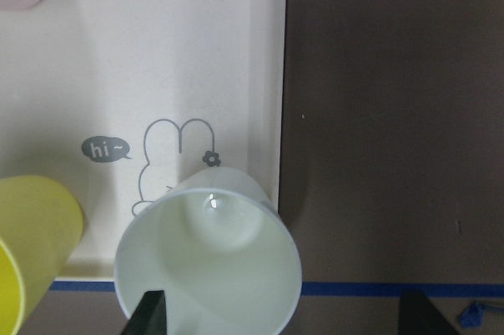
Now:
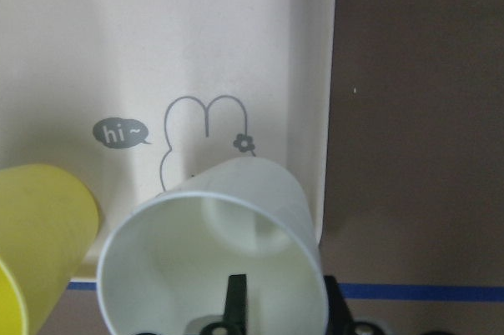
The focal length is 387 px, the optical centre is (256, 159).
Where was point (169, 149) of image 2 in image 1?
[147, 163]
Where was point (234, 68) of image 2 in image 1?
[204, 97]
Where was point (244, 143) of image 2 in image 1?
[211, 159]
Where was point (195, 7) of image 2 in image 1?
[172, 46]
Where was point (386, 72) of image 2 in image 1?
[328, 102]
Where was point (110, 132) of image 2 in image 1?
[96, 149]
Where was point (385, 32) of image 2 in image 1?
[326, 71]
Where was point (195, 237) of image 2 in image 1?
[168, 239]
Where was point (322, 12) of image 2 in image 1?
[275, 53]
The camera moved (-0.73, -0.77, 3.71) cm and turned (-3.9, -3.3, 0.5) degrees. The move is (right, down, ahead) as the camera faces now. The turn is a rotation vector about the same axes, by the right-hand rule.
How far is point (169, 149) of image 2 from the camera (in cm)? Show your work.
Same point in image 1: (147, 163)
Lens distortion: small
With the camera's turn undone = (147, 163) rotated by (3.9, 3.3, -0.5) degrees = (170, 138)
Parallax in y = 138 - 149 = -11 px
Pixels from centre = 138 - 159 = -21 px
Depth = (focal length · move down - pixels from centre · move ahead) / parallax = (387 · (-0.77) - (-21) · 3.71) / (-11) = (-297.99 - (-77.91)) / (-11) = -220.08 / (-11) = 20.0 cm
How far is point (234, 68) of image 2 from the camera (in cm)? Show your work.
Same point in image 1: (204, 97)
Lens distortion: small
With the camera's turn undone = (204, 97) rotated by (3.9, 3.3, -0.5) degrees = (225, 70)
Parallax in x = 225 - 234 = -9 px, too small to triangulate
Estimated depth ≈ 18.6 cm
